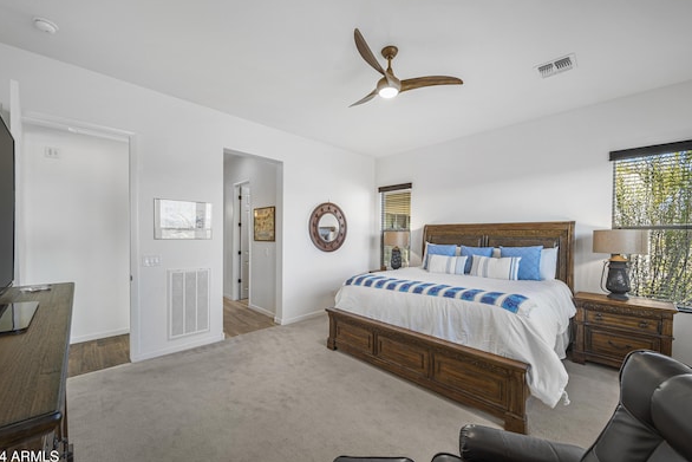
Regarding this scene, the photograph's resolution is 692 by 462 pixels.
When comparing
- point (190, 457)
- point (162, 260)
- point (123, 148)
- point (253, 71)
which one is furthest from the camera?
point (123, 148)

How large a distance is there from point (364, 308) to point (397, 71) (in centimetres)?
242

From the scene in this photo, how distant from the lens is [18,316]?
135cm

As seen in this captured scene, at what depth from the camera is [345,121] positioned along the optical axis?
159 inches

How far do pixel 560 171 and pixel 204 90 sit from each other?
4.40 m

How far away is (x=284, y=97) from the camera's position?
3358 millimetres

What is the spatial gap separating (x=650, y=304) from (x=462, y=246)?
2.05 m

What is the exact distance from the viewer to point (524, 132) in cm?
407

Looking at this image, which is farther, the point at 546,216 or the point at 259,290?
the point at 259,290

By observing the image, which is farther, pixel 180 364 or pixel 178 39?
pixel 180 364

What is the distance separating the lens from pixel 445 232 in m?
4.76

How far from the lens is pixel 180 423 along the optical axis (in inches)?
86.2

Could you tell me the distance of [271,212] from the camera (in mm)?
4925

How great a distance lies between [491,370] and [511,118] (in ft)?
10.8

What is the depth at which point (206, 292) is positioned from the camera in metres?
3.70

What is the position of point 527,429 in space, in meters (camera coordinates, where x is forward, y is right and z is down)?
(2.06, 1.27, 1.38)

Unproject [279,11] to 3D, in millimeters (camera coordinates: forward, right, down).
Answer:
(2073, -468, -1544)

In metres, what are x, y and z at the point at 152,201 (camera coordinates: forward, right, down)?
(3.28, -2.11, -0.32)

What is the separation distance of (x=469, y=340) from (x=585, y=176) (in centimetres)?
275

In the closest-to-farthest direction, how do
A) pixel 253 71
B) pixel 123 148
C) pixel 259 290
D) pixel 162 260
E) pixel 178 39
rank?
pixel 178 39, pixel 253 71, pixel 162 260, pixel 123 148, pixel 259 290

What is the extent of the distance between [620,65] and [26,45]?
5.21 m

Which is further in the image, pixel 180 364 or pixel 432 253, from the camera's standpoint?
pixel 432 253

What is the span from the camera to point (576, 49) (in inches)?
95.7
